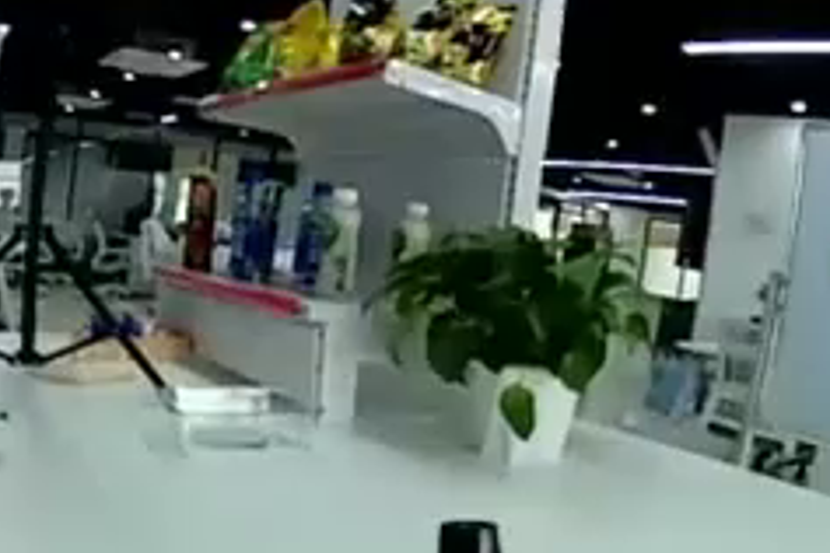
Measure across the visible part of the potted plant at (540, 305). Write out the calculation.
True size ≈ 27.0 cm
Edges: (451, 380), (610, 248)
Size in pixels = √((610 − 451)² + (380 − 248)²) = 207 px
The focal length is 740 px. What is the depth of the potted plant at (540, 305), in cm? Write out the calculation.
Distance = focal length × true size ÷ size in pixels = 740 × 27.0 ÷ 207 = 96.5 cm
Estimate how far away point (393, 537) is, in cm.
66.6
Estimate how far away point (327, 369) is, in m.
1.04
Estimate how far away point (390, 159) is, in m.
1.40
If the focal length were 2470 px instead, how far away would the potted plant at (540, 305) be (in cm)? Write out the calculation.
Distance = focal length × true size ÷ size in pixels = 2470 × 27.0 ÷ 207 = 322.2 cm
